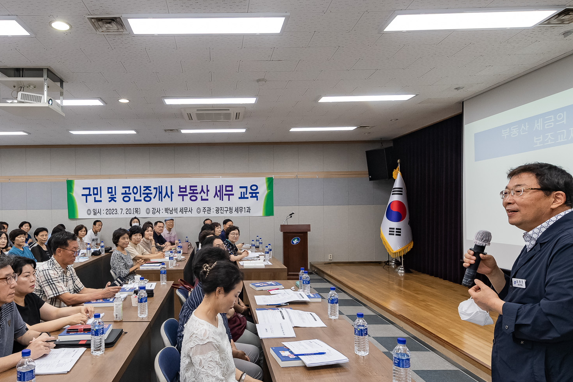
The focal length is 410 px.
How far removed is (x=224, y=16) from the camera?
3.29 meters

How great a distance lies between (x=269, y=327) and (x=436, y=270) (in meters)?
6.60

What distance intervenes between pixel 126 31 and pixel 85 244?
19.2ft

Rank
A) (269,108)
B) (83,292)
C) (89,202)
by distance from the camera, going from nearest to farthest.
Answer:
1. (83,292)
2. (269,108)
3. (89,202)

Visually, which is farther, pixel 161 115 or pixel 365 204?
pixel 365 204

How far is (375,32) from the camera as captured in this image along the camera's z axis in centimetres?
390

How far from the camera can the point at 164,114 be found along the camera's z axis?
6564 mm

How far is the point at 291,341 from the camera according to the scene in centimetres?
247

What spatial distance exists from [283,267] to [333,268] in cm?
421

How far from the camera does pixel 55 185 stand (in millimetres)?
9184

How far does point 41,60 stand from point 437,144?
698 cm

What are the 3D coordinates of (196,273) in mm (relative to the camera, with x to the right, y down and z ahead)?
(-661, 596, 2875)

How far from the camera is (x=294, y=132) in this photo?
895 cm

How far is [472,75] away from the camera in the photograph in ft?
18.0

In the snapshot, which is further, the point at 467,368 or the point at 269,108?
the point at 269,108

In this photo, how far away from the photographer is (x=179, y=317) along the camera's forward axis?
108 inches

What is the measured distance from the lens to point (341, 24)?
3659 mm

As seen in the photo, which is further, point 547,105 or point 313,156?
point 313,156

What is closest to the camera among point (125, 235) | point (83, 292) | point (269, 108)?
point (83, 292)

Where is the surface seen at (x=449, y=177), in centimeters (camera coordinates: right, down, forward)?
(283, -22, 812)

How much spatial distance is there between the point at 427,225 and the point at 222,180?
4580 millimetres

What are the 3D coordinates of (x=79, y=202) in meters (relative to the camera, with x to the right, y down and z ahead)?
(-5.04, 0.27, 9.29)

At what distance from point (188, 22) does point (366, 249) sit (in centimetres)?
815
